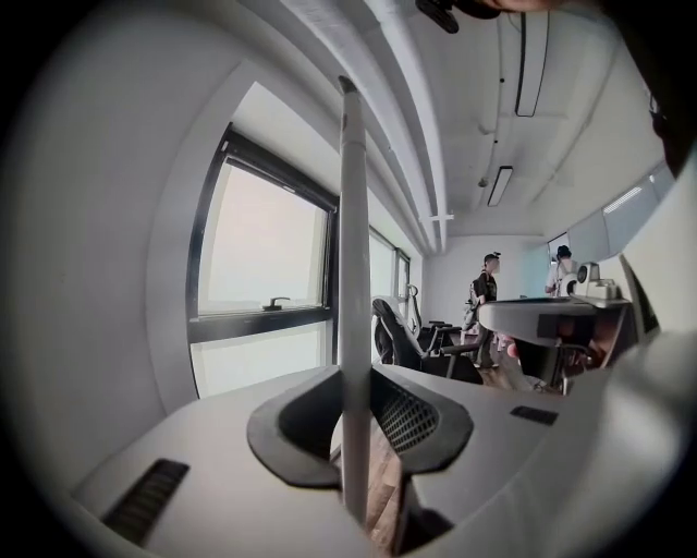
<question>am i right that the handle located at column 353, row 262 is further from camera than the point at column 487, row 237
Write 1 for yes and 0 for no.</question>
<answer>0</answer>
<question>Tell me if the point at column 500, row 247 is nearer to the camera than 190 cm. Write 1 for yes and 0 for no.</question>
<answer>0</answer>
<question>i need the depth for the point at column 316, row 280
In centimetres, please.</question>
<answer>115.6 cm</answer>
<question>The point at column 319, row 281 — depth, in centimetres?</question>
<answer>116.0 cm</answer>
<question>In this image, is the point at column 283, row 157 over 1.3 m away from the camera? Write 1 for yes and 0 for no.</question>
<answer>0</answer>
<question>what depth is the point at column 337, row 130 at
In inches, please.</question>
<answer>28.7 in</answer>
